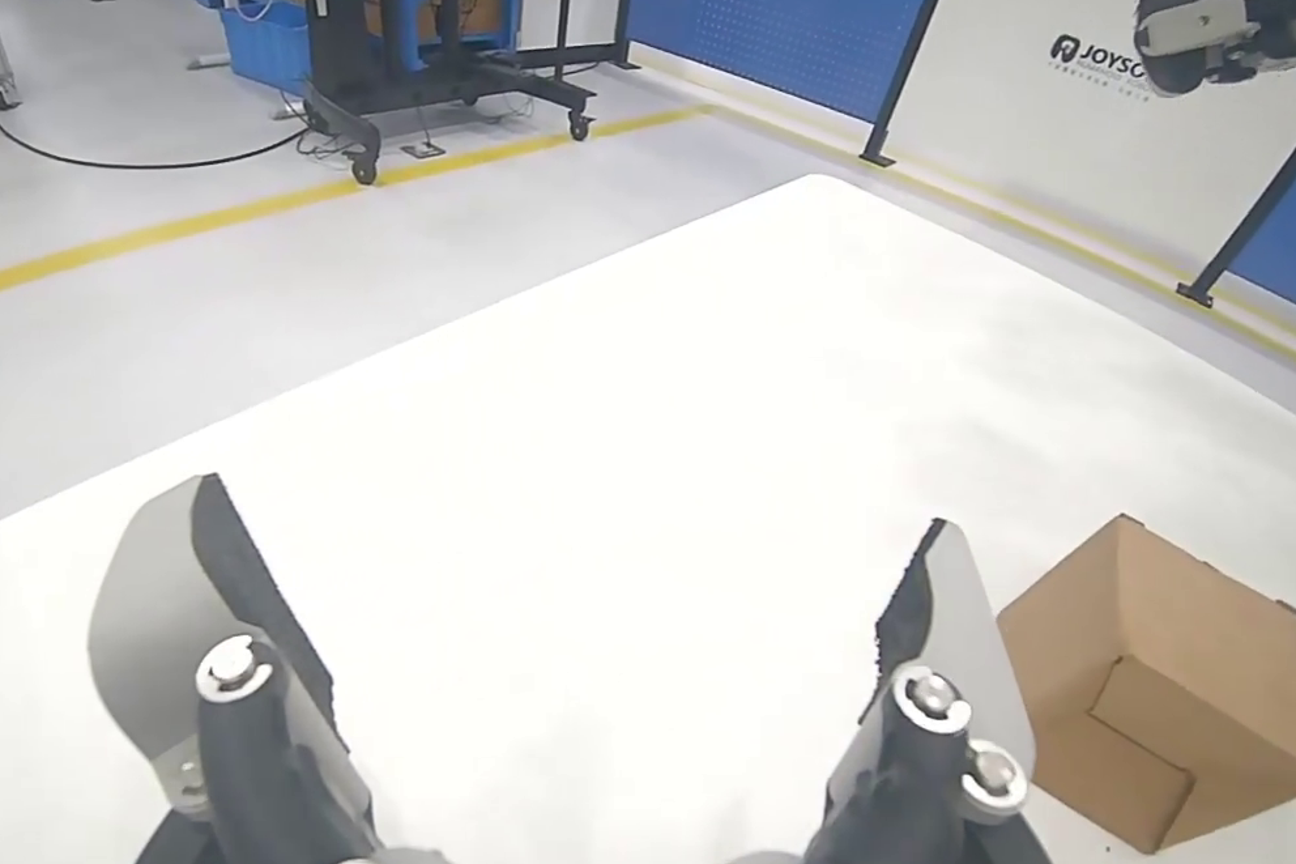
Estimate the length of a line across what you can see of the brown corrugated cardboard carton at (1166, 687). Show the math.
Physical size ≈ 12.2 cm
Edges: (1127, 517), (1200, 835)
Size in pixels = √((1200 - 1127)² + (835 - 517)²) = 326 px
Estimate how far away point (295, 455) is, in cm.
29.4
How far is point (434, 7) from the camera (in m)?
2.368
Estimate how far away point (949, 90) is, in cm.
251.4
